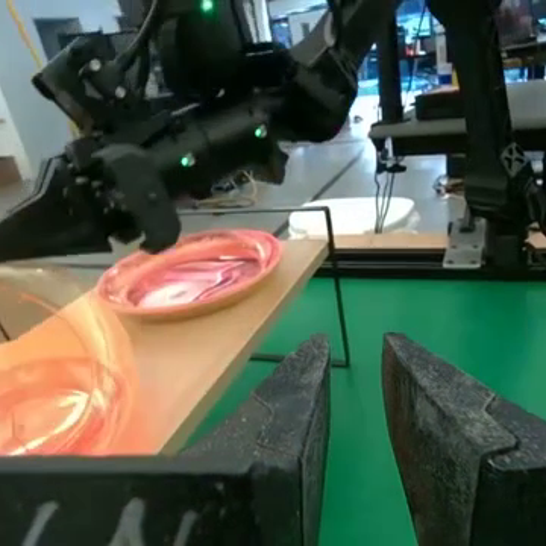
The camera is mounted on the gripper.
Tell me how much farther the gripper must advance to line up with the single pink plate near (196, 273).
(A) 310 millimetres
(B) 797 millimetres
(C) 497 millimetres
A
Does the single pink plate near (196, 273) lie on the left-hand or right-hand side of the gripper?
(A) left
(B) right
A
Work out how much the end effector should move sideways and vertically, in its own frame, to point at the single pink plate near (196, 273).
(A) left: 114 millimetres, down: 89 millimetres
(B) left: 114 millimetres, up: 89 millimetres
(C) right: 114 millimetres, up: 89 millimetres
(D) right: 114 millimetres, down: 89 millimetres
A
